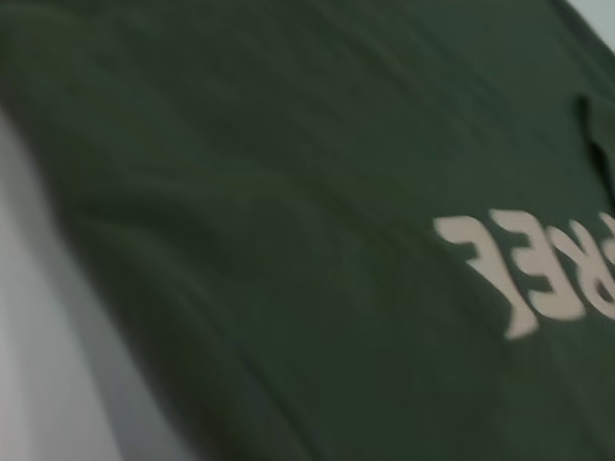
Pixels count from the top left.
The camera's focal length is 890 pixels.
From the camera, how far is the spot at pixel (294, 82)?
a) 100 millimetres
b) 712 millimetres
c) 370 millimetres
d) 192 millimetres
c
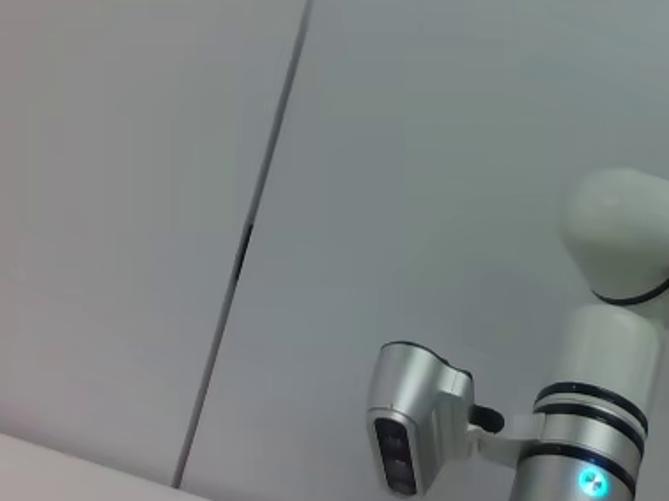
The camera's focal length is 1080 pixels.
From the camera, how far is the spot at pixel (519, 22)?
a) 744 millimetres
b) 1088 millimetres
a
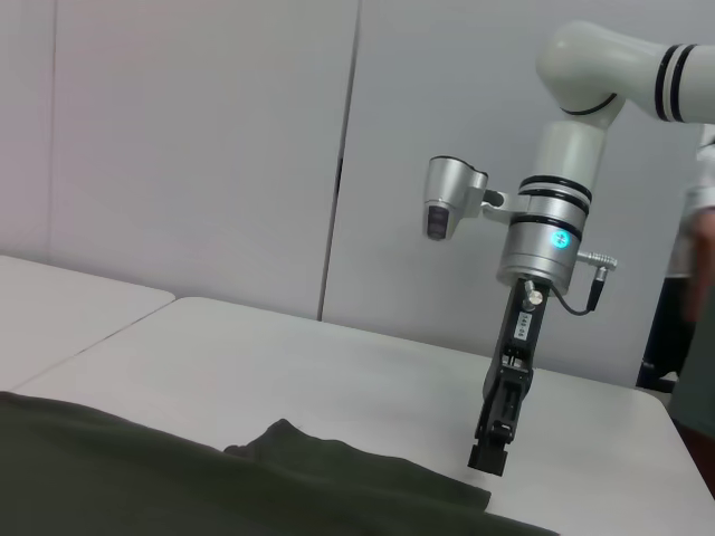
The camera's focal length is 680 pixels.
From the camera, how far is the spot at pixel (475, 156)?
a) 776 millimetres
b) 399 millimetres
a
